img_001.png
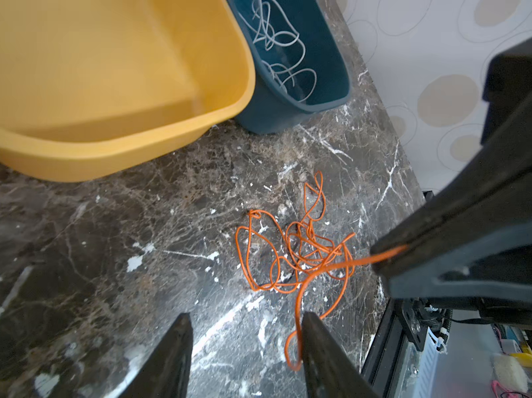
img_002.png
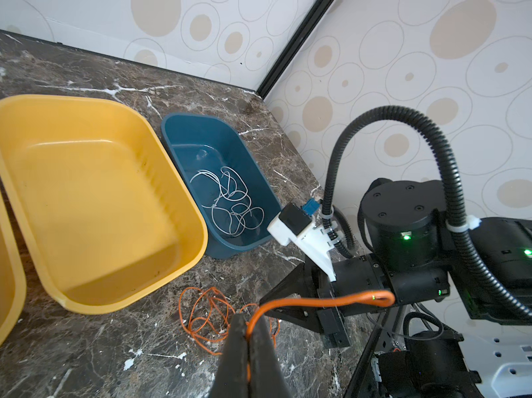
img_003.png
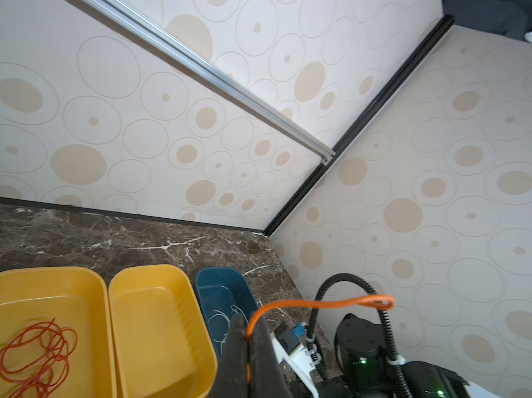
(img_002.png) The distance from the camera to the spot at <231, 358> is 68 millimeters.
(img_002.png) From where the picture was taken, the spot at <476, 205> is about 566 millimeters away.
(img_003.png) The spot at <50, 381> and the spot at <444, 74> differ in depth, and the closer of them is the spot at <50, 381>.
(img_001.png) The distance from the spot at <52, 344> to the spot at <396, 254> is 163 millimeters.
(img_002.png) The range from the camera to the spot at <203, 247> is 265 millimeters.
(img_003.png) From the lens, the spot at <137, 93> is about 453 millimeters away.
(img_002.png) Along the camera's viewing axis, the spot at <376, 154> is 669 millimeters out.
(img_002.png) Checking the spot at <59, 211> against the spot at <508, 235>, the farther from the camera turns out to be the spot at <59, 211>.
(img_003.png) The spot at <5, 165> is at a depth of 407 millimeters.
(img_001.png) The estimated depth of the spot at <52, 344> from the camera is 103 millimeters.
